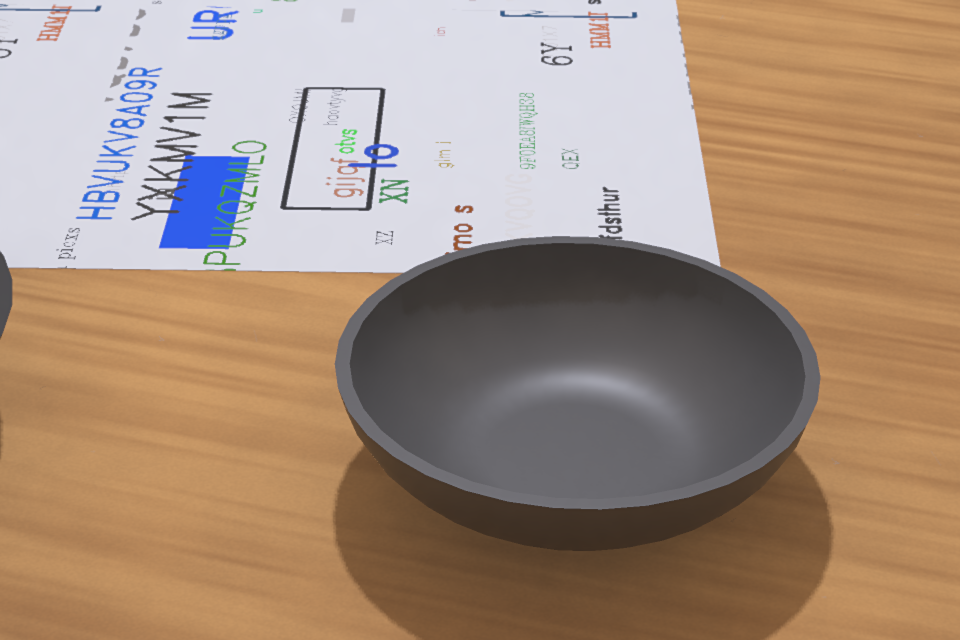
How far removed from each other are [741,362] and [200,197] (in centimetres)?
16.1

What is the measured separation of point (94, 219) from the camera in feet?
1.651

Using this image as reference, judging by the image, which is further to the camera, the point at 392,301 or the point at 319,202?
the point at 319,202

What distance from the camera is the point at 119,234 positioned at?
1.631 ft

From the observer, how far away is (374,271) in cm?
48.3

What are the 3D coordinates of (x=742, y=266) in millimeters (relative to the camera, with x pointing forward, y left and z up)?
(487, -64, 13)

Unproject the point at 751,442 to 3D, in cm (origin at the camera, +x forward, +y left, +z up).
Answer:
(40.8, -5.6, -2.5)

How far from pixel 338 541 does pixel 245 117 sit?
0.187 m

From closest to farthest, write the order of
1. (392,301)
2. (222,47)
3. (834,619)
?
(834,619)
(392,301)
(222,47)

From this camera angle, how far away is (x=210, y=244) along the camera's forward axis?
49.3cm

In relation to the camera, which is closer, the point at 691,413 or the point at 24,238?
the point at 691,413

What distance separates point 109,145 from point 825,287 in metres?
0.195

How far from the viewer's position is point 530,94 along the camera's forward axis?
0.564 metres

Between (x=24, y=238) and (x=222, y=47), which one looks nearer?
(x=24, y=238)

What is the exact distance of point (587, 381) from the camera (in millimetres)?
437

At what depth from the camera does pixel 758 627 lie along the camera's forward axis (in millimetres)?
377

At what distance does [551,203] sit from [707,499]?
0.520 feet

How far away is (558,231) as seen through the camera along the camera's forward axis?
50.0cm

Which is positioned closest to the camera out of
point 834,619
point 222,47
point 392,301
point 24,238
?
point 834,619

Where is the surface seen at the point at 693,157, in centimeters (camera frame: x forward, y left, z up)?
(53.3, -5.7, 4.3)

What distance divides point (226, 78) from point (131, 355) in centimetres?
14.2

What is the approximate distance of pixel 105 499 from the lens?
408 millimetres

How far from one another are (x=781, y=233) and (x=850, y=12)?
0.459ft
